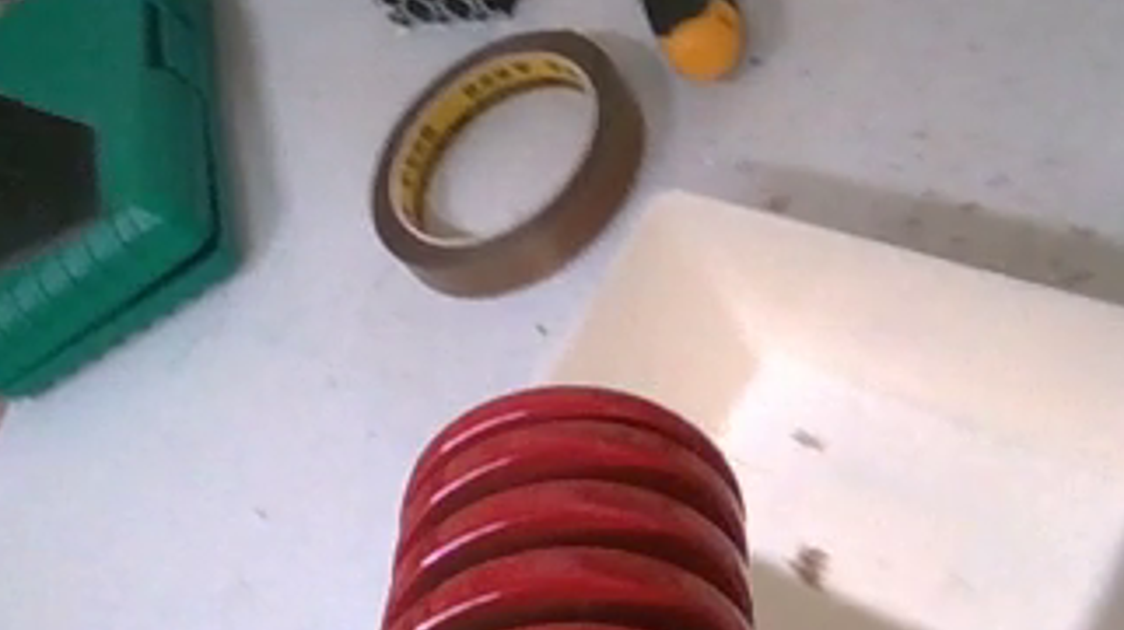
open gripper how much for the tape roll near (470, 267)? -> About 98 mm
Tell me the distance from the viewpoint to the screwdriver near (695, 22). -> About 435 mm
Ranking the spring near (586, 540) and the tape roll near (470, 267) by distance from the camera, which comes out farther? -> The tape roll
